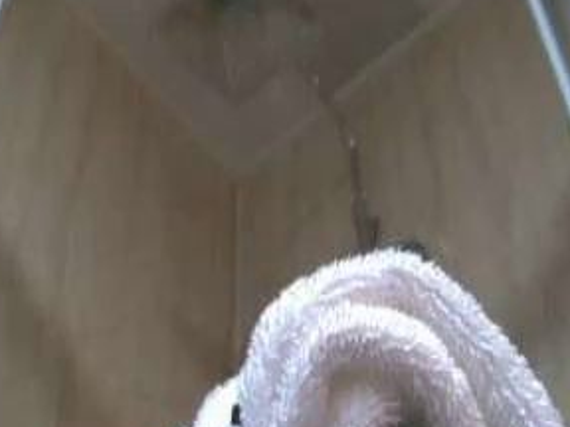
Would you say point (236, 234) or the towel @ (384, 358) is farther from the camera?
point (236, 234)
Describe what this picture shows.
A fluffy, pale pinkish-white folded cloth, probably a towel, is in the foreground, with light brown wood-like panels meeting at a corner behind it and a thin dark strip hanging above it.
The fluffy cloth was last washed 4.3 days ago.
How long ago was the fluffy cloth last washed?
It was last washed 4.3 days ago.
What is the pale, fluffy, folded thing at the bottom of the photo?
It looks like a towel.
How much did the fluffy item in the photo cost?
I can't tell its cost from the photo.
